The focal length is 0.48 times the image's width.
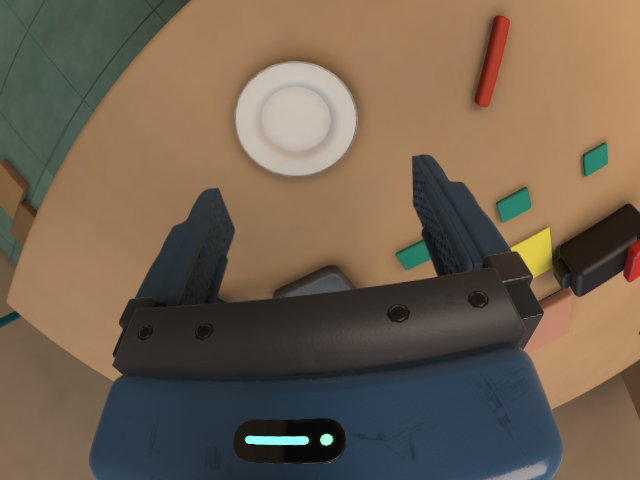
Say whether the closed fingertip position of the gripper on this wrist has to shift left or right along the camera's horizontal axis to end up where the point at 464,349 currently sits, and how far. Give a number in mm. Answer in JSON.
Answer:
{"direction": "right", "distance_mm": 29}

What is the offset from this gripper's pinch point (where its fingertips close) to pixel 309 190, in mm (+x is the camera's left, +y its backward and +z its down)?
(8, -126, -22)

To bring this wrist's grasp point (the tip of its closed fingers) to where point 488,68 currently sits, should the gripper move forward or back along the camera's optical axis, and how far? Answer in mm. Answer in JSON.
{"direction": "forward", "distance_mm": 40}

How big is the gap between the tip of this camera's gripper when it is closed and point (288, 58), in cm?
12.7

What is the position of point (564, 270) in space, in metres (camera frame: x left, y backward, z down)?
(-0.302, -0.299, 0.038)

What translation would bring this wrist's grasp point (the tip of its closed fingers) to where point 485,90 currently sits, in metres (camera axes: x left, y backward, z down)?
(-0.133, -0.050, -0.096)

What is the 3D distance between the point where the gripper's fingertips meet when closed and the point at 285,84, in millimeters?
112

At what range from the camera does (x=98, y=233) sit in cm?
30.9

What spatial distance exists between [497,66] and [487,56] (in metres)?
0.011

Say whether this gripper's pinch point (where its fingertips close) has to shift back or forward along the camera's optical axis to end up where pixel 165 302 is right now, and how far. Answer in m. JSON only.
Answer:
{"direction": "back", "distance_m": 0.061}

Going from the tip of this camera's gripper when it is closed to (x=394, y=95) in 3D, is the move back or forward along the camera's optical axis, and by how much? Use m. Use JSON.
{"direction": "forward", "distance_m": 0.070}

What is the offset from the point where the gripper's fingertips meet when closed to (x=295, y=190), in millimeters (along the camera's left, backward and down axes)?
(21, -126, -22)

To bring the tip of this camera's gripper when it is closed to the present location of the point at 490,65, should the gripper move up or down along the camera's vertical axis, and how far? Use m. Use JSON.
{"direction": "up", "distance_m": 0.113}

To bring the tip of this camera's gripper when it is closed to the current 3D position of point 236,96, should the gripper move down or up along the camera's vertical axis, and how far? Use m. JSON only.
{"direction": "up", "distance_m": 0.091}

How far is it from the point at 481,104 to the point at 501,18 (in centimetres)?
7.5

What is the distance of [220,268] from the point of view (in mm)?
134

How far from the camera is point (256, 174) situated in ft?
0.876

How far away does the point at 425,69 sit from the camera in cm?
20.6

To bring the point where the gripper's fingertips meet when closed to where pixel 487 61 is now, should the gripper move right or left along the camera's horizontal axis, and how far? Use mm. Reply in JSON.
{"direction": "right", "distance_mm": 132}
